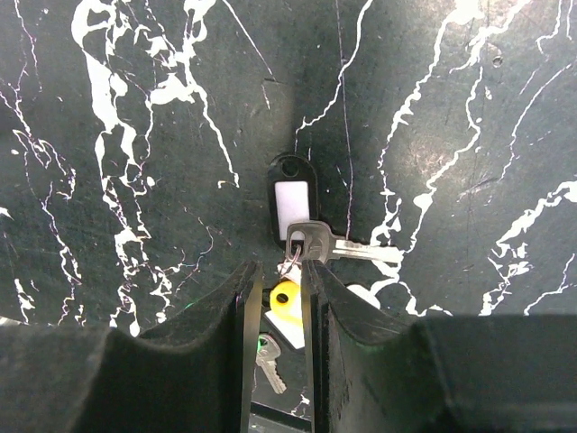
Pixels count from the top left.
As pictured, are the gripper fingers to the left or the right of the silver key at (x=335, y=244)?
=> Left
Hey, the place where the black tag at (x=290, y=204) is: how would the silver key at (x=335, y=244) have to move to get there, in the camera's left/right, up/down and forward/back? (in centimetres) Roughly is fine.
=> 2 cm left, 2 cm up and 0 cm back
